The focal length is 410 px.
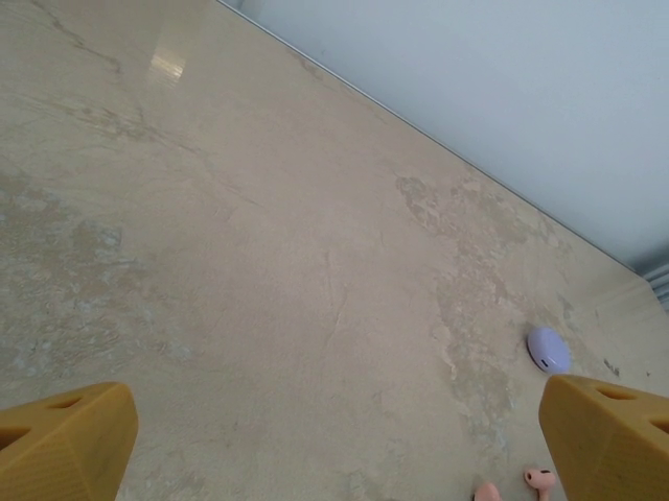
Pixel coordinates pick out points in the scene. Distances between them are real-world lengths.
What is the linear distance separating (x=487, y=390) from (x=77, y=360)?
308mm

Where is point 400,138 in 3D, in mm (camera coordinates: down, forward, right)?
(-142, 526, 91)

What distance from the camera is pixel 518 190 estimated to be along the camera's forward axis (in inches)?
30.37

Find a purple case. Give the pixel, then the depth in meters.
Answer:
(548, 349), 0.406 meters

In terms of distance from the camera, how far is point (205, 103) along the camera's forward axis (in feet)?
1.142

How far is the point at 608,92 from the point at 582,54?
0.085m

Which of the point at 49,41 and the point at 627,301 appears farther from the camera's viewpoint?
the point at 627,301

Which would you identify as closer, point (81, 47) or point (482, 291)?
point (81, 47)

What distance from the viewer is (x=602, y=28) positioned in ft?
1.796

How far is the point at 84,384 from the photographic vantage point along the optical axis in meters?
0.189

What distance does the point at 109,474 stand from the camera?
0.277ft

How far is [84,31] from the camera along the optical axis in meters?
0.314

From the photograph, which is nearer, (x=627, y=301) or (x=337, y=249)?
(x=337, y=249)

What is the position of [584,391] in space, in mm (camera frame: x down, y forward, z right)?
(28, 78, 49)

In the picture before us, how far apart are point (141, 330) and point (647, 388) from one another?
62.3 centimetres

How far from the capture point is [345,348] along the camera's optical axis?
288mm

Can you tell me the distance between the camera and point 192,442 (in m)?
0.201

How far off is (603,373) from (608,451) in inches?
20.30
